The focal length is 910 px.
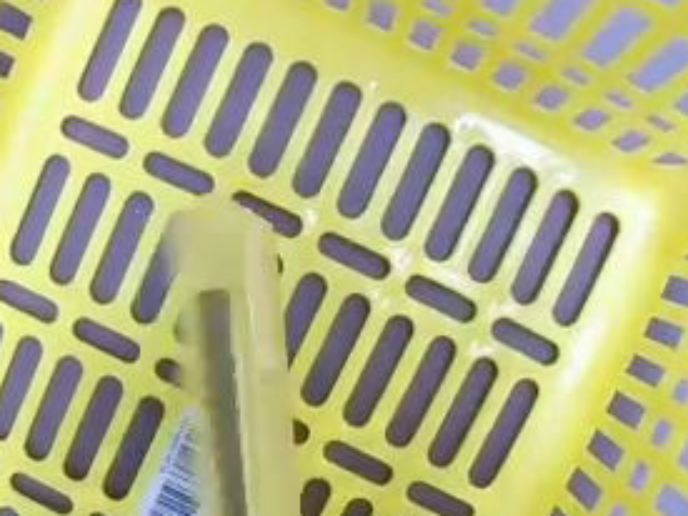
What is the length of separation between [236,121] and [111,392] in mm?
88

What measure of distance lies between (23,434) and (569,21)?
19.4 centimetres

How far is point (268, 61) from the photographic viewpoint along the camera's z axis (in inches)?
10.14

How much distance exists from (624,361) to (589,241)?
0.036 m

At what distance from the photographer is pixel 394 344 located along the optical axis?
10.22 inches

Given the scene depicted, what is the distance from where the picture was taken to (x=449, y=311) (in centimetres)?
26.0

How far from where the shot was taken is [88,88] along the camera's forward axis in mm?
256

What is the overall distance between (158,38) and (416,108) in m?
0.076

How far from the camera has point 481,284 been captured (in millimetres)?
260

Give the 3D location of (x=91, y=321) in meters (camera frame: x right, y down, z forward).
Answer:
(-0.074, 0.018, 0.258)

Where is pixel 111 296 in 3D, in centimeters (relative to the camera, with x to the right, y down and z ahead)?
(-6.8, 1.1, 25.8)

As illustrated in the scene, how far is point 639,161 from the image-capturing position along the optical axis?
9.54 inches

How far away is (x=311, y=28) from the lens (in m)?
0.252

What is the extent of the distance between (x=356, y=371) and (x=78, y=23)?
5.11 inches

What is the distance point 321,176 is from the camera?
259 millimetres

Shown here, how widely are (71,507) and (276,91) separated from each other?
0.139 metres

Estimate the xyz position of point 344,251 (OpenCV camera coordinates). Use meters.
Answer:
(0.000, -0.002, 0.259)

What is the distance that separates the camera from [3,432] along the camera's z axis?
0.852 ft
